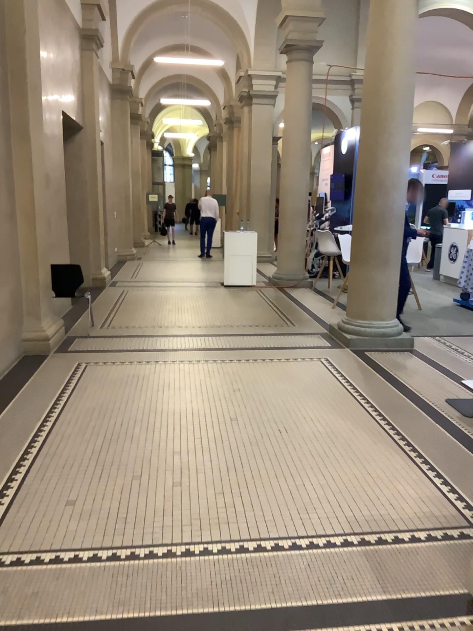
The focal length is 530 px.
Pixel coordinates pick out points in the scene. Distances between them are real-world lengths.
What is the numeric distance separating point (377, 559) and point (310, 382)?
2.26 metres

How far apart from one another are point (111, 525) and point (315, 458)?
1.26 meters

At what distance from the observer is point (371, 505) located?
268 cm

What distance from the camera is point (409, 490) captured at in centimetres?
283

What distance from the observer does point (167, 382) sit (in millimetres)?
4438

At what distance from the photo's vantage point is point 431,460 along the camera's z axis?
3143mm

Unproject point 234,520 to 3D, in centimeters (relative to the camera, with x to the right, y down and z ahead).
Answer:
(-1, 102, 254)

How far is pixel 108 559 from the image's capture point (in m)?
2.25

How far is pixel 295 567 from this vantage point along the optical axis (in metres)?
2.23

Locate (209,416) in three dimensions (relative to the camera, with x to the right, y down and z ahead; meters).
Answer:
(-0.18, 0.76, 3.73)

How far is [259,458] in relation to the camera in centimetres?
314

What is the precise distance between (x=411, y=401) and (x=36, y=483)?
8.97 feet

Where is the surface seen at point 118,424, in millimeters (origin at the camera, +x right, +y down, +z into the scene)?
(-797, 784, 3584)

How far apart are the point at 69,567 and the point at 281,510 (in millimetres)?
1018

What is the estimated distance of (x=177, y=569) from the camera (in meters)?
2.20

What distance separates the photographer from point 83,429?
3.49 metres
